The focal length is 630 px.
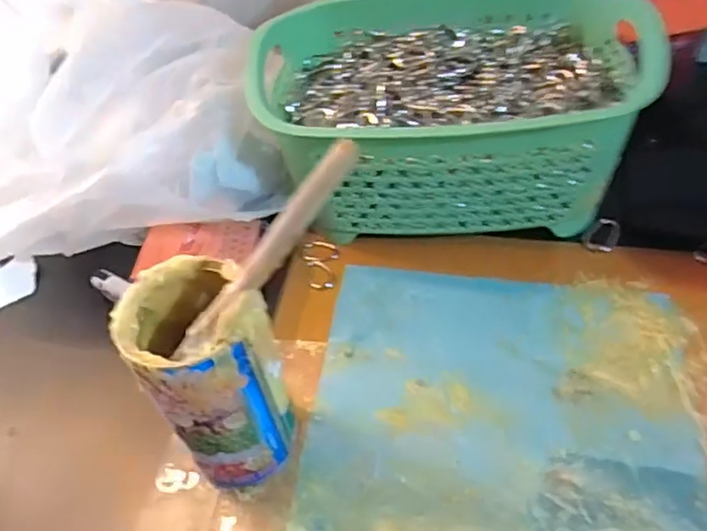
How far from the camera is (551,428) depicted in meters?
0.361

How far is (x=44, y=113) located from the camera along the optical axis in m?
0.432

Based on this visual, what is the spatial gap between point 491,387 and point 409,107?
213 mm

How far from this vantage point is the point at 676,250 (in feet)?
1.463

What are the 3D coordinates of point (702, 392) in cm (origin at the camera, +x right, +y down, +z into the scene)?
(20.4, 7.4, 36.6)

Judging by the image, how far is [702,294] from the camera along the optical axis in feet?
1.368

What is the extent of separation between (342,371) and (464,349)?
0.079 metres

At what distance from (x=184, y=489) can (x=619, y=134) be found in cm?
34.6

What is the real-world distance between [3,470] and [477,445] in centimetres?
29.1

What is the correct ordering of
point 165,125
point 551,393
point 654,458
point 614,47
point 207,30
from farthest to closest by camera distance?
point 207,30, point 614,47, point 165,125, point 551,393, point 654,458

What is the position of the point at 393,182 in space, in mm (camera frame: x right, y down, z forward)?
(27, -55, 419)

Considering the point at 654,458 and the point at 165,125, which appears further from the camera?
the point at 165,125

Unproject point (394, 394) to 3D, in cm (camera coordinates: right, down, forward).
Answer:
(2.6, 7.9, 38.9)

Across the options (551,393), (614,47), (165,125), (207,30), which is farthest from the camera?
(207,30)

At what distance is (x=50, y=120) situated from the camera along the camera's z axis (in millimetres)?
434

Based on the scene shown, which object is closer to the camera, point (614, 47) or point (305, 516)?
point (305, 516)

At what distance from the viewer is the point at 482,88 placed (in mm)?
486

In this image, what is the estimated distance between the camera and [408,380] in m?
0.394

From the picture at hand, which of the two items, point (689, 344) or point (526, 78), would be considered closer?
point (689, 344)

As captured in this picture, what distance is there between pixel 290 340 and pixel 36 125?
22.5 centimetres

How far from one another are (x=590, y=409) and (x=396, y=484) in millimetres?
122

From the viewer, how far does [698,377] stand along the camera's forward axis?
37.4cm

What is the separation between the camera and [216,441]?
0.319 metres
